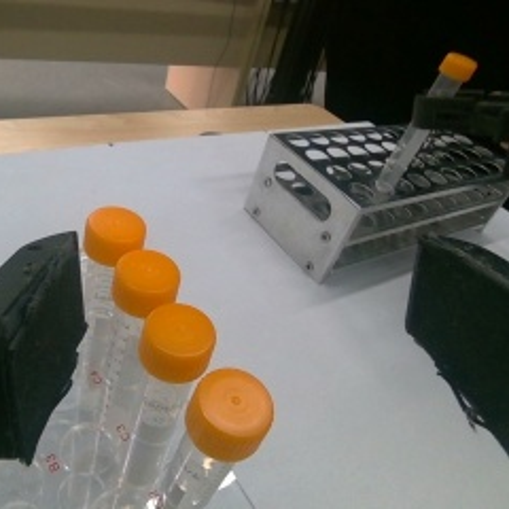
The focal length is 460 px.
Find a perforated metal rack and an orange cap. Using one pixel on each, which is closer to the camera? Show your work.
Perforated metal rack: pixel (338, 223), depth ≈ 32.3 cm
Orange cap: pixel (227, 418), depth ≈ 11.0 cm
Compare the depths: 11.0 < 32.3
Closer: orange cap
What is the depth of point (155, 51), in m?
1.62
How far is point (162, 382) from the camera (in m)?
0.13
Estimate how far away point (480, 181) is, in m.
0.38
